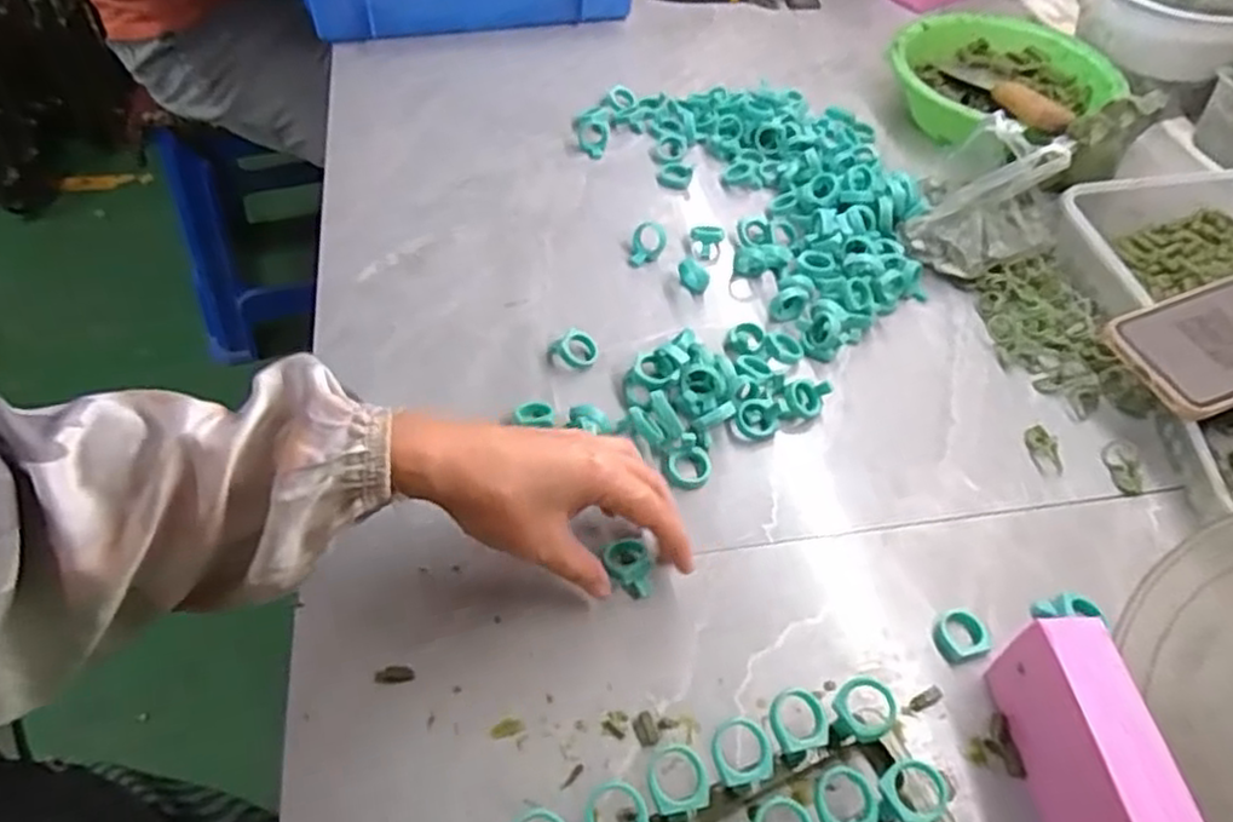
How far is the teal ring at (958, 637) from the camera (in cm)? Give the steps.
Opposite edges: (948, 610), (971, 661)
True size ≈ 3.1 cm
Size in the image = √((971 - 948)² + (661 - 610)²) = 56 px
Focal length ≈ 820 px
Distance = focal length · true size / size in the image = 820 · 3.1 / 56 = 45.4 cm
